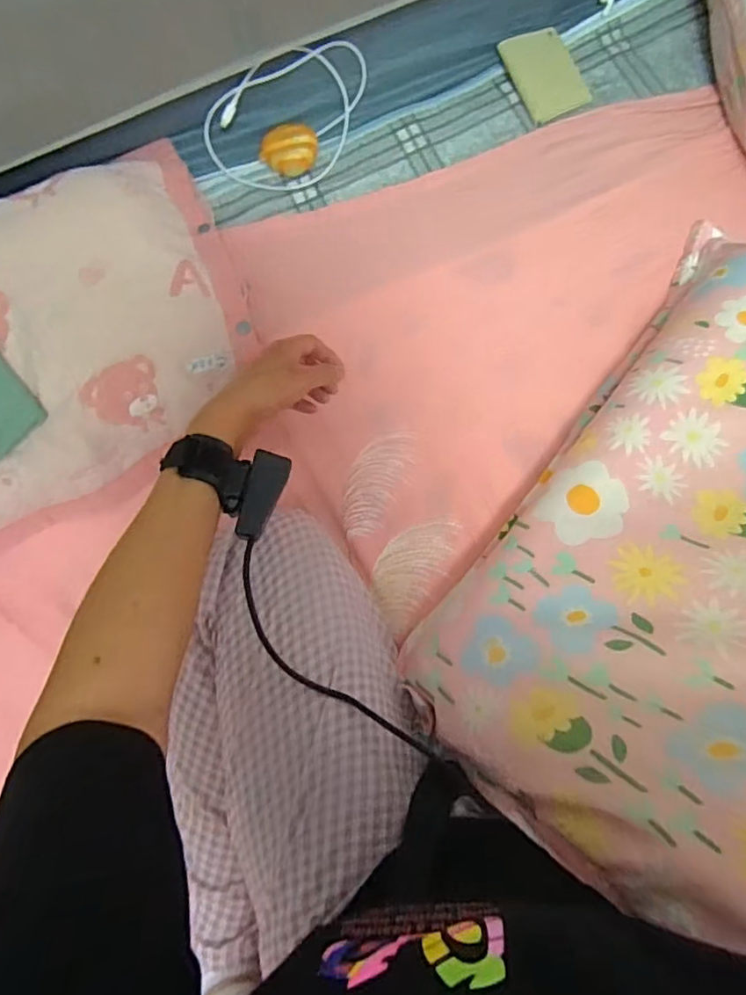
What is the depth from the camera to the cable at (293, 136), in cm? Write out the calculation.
Opposite edges: (205, 116), (352, 116)
True size across the view: about 17.3 cm
Size in pixels = 352 - 205 = 147 px
Focal length: about 580 px
Distance = focal length * true size / size in pixels = 580 * 17.3 / 147 = 68.3 cm
